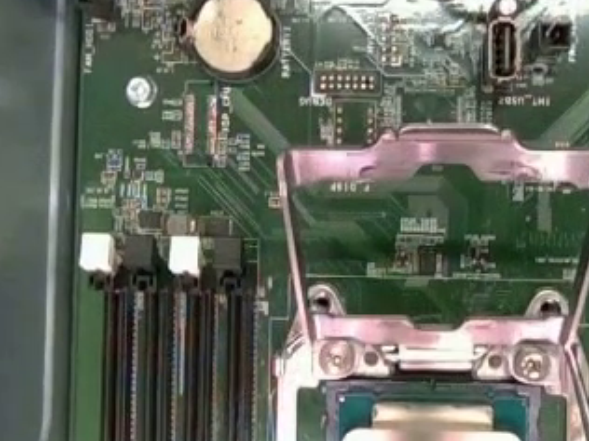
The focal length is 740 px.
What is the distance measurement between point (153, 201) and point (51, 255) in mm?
27

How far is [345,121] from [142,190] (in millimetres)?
54

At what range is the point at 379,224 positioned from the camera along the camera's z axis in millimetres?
182

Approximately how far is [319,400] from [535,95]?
92 millimetres

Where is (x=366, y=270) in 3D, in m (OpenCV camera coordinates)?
(0.018, 0.012, 0.182)

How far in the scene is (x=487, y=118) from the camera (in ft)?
0.59

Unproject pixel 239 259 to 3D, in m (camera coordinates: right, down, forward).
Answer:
(-0.012, 0.009, 0.168)

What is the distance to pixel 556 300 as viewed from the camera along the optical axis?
174 mm

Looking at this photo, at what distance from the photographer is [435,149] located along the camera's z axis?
12.6cm

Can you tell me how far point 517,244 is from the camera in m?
0.18

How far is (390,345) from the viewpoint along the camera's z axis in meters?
0.17

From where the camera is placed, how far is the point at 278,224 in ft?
0.61

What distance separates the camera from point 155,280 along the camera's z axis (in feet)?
0.58

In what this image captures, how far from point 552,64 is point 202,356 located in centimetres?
11.2

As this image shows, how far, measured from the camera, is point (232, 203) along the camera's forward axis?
187mm

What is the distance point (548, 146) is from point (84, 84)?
0.385 feet

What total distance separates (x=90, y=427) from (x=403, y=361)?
79mm

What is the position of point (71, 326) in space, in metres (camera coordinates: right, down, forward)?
(-0.055, 0.026, 0.190)
